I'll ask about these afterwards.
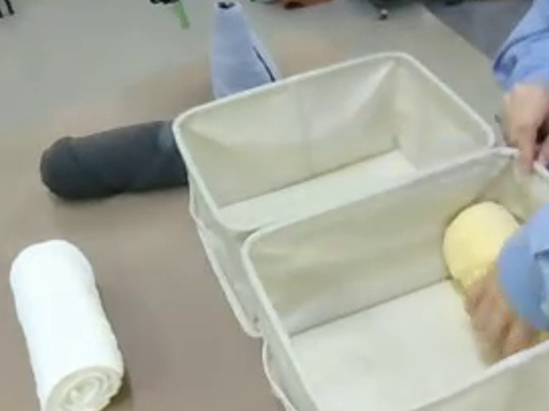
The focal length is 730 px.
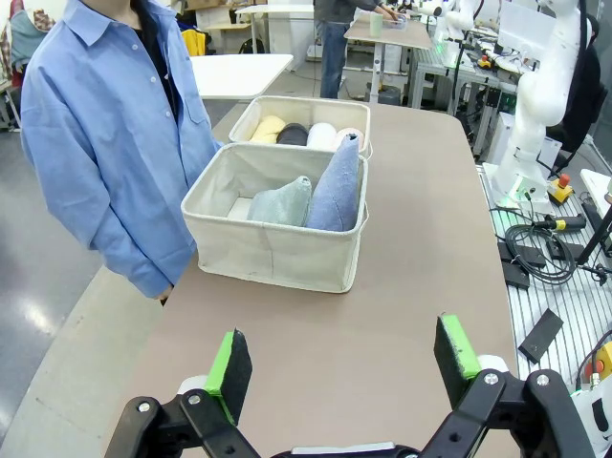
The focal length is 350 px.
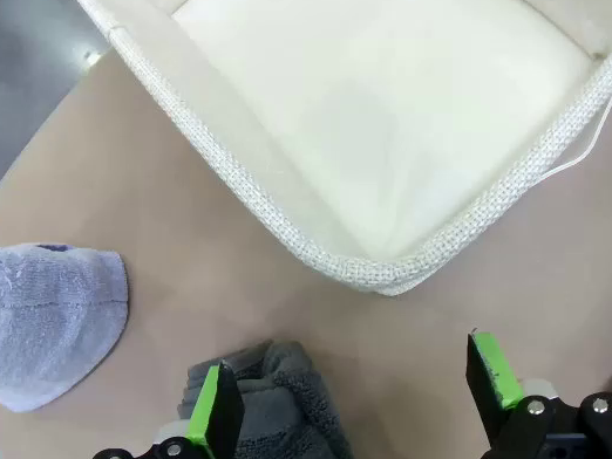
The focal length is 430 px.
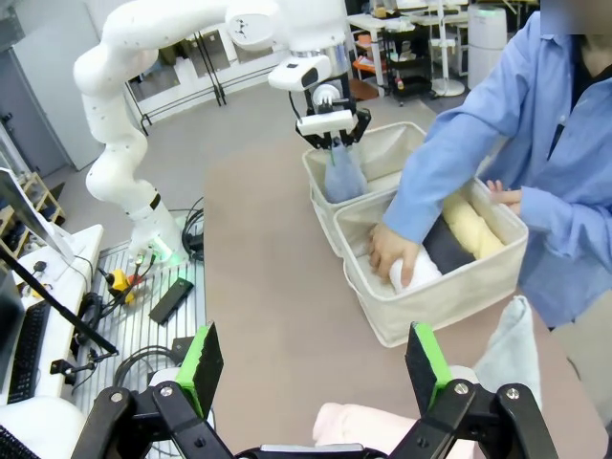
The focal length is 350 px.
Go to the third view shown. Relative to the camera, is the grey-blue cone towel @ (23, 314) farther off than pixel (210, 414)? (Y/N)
Y
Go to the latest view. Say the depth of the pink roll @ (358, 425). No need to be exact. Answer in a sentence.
It's roughly 0.4 metres from the lens.
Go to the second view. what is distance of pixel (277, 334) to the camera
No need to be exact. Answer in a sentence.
It's 0.5 metres away.
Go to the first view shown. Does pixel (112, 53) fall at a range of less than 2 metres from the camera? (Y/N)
N
